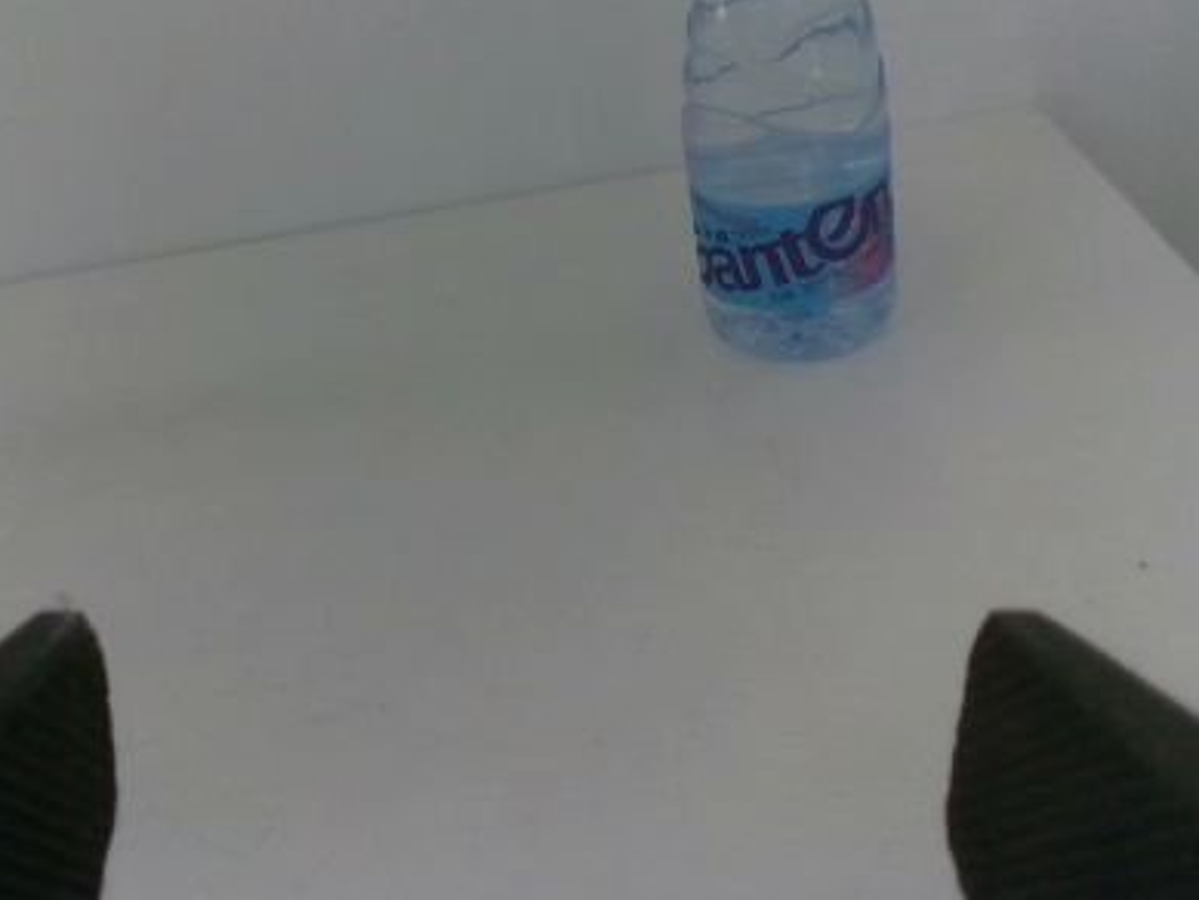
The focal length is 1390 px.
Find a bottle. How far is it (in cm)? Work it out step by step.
Pixel: (784, 69)
Edges: (685, 105), (882, 85)
Apparent span = √((882 - 685)² + (105 - 85)²) = 198 px
True span ≈ 6.1 cm
Distance from the camera = focal length × true span / apparent span = 1390 × 6.1 / 198 = 42.8 cm
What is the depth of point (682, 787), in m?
0.319
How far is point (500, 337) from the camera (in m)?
0.524
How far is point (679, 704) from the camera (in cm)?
34.2
